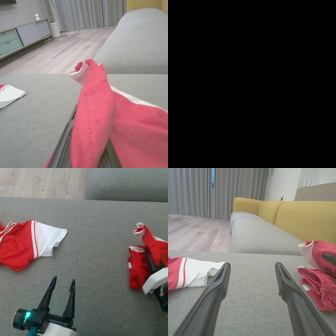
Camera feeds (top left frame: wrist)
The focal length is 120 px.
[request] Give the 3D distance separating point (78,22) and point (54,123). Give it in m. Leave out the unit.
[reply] 3.889
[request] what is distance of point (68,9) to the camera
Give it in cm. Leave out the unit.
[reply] 348.2
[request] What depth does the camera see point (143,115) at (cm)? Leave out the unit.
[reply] 14.5
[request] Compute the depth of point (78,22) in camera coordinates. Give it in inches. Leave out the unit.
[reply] 141.0
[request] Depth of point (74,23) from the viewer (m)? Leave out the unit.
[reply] 3.635
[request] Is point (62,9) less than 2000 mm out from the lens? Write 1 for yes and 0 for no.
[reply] 0
